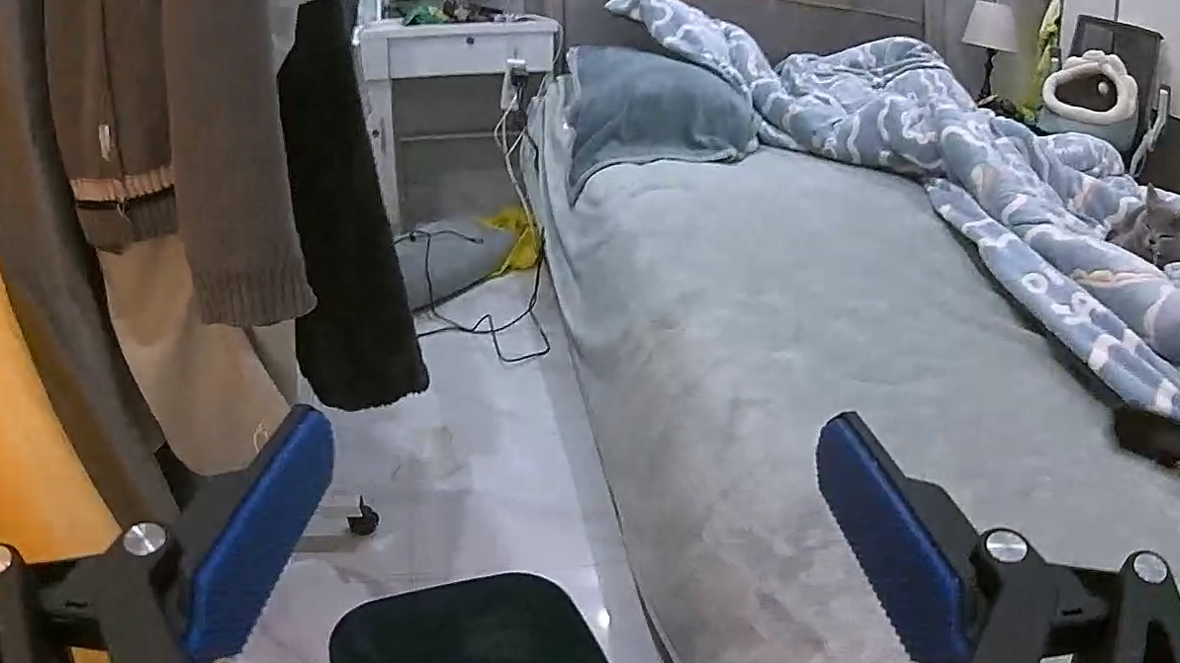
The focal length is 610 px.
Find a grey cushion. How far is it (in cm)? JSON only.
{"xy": [638, 107], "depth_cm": 126.7}
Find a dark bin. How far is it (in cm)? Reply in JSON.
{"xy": [474, 647], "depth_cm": 51.7}
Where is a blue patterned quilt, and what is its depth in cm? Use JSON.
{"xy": [1034, 201], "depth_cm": 72.0}
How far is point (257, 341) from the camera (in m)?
0.545
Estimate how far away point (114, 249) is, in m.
0.439
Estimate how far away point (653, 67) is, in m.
1.371
